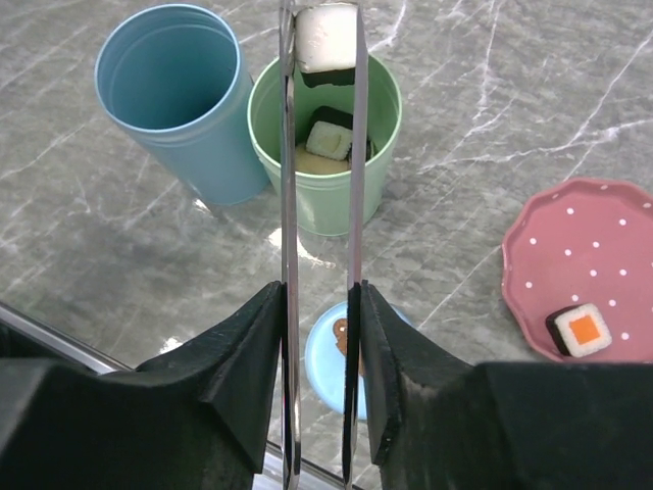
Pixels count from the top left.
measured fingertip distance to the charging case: Not in view.
